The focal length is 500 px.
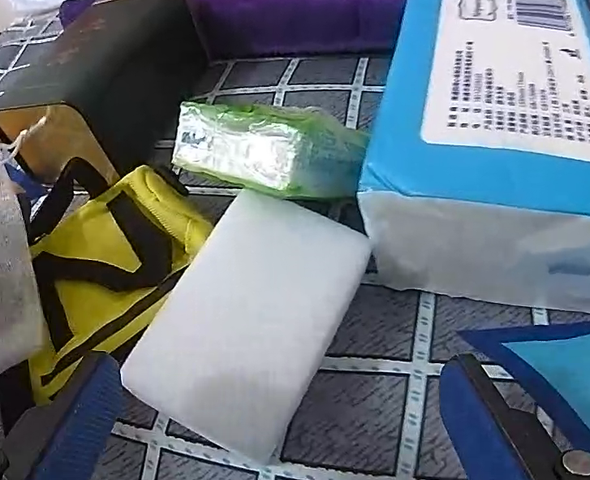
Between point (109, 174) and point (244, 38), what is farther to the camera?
point (244, 38)

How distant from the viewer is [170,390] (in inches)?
5.42

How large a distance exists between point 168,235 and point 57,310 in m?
0.055

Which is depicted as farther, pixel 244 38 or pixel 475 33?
pixel 244 38

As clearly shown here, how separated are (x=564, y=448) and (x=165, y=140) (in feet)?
0.799

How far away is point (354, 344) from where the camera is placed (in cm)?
17.3

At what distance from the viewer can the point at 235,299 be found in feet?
0.498

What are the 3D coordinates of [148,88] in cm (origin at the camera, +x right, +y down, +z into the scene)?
(-7.8, -8.1, 25.3)

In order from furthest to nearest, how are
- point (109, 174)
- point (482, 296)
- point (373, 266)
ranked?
point (109, 174) → point (373, 266) → point (482, 296)

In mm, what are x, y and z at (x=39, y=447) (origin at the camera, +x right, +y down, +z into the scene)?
(-44, 36, 73)

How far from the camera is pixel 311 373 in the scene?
144mm

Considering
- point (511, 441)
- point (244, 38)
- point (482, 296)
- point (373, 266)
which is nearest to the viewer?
point (511, 441)

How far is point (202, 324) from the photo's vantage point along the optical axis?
0.147 m

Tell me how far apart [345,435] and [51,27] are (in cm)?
47.9

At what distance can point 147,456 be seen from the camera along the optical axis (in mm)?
162

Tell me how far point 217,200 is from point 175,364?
0.106m

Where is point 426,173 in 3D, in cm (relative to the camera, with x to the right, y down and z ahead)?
(3.9, -1.9, 14.3)

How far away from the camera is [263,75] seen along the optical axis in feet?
0.949

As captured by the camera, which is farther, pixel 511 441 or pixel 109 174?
pixel 109 174

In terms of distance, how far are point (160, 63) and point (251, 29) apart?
62mm

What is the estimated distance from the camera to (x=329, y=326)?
0.491 feet

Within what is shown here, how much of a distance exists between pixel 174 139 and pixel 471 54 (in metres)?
0.167

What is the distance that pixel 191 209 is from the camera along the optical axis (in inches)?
7.28
